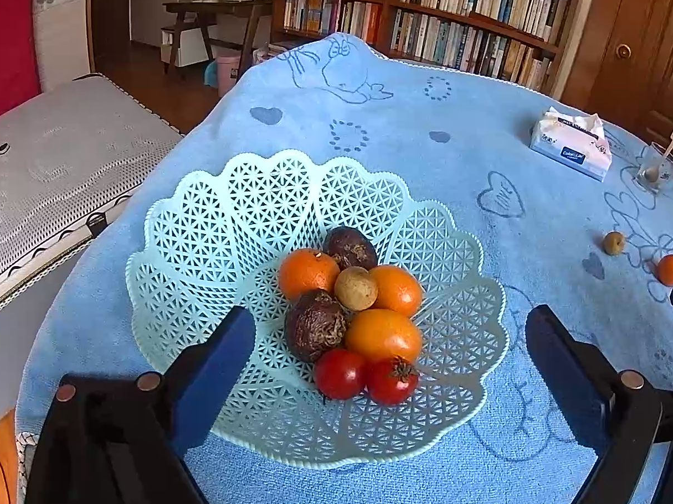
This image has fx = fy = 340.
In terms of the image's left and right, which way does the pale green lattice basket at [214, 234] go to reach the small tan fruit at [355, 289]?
Right
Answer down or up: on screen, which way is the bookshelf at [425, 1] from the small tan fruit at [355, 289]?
Up
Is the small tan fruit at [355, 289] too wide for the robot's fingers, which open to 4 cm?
No
